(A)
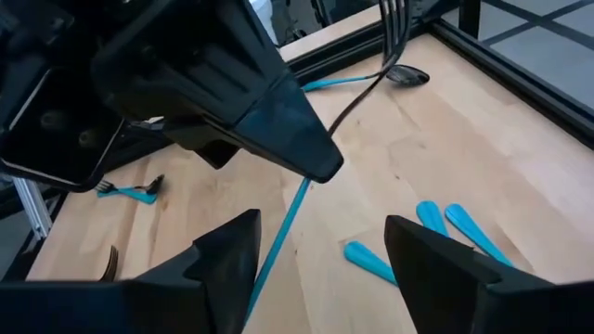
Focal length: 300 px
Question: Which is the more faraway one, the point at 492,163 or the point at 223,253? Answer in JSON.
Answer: {"answer": "point at 492,163"}

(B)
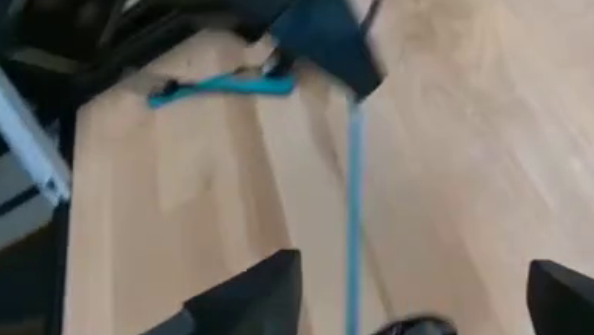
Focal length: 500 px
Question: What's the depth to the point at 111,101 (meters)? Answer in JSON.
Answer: {"answer_m": 0.504}

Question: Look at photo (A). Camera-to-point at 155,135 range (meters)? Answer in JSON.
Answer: {"answer_m": 0.534}

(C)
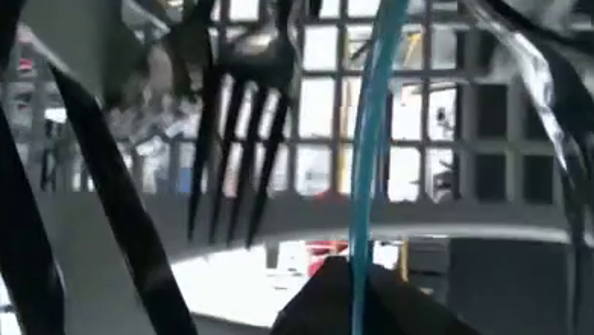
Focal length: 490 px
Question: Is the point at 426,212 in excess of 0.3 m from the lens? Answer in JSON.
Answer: {"answer": false}

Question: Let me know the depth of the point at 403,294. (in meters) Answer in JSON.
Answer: {"answer_m": 0.081}

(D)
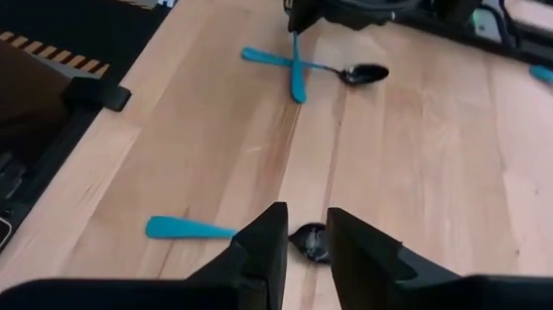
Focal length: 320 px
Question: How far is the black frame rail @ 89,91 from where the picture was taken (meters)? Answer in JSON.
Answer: {"answer_m": 0.309}

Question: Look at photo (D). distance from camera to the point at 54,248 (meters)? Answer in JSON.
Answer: {"answer_m": 0.239}

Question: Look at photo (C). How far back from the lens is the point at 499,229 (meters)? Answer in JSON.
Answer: {"answer_m": 0.115}

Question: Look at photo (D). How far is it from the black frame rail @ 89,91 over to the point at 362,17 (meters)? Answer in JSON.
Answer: {"answer_m": 0.264}

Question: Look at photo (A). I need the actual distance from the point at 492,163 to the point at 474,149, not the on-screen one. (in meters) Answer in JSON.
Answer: {"answer_m": 0.026}

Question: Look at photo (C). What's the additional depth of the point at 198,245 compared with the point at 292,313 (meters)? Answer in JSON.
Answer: {"answer_m": 0.039}

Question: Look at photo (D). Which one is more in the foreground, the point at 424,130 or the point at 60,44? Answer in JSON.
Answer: {"answer": "point at 424,130"}

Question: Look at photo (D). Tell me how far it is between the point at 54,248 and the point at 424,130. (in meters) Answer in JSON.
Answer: {"answer_m": 0.369}

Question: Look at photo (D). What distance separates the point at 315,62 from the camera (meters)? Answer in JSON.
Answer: {"answer_m": 0.389}

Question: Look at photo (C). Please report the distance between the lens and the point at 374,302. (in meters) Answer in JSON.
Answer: {"answer_m": 0.081}

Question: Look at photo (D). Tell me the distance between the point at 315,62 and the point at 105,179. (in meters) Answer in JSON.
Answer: {"answer_m": 0.261}

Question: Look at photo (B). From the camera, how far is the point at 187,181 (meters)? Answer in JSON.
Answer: {"answer_m": 0.390}

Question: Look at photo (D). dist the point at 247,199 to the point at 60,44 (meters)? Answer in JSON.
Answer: {"answer_m": 1.485}

